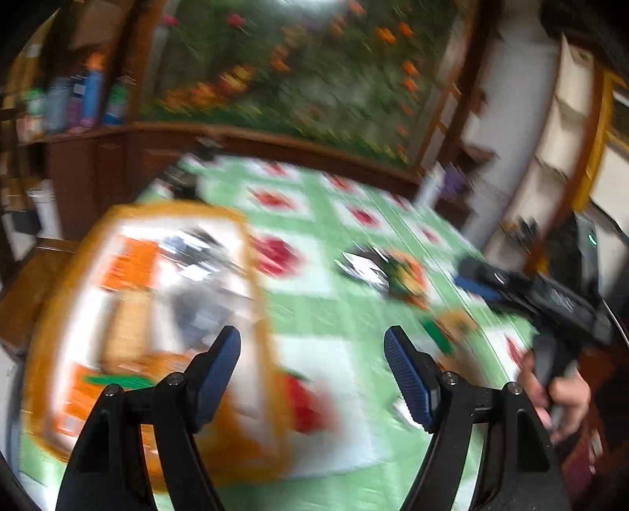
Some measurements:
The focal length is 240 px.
Question: how much further is pixel 160,144 than pixel 192,261 from the cam
Use a full sentence.
Answer: Along the optical axis, pixel 160,144 is offset behind pixel 192,261 by 30.8 inches.

Question: What depth would a depth sensor at the camera report for pixel 353,80? Tell me briefly.
Answer: The camera's distance to pixel 353,80 comes out to 43.2 inches.

Question: depth from camera for pixel 219,268
Tell me briefly.
Answer: The range from the camera to pixel 219,268 is 9.6 inches.

Question: Measure the straight-line distance from pixel 192,261 to pixel 160,144. Use a full sentence.
Answer: The segment joining pixel 192,261 and pixel 160,144 has a length of 49.1 inches.

Question: If you stretched a string from pixel 219,268 straight to pixel 303,164, how long would it be? Use a full sentence.
Answer: The direct distance between pixel 219,268 and pixel 303,164 works out to 47.2 inches.

Question: How far would I have to move to get from pixel 420,166 to pixel 335,218 in a straight line? Use a full sentence.
Answer: The actual distance between pixel 420,166 and pixel 335,218 is close to 52.3 inches.

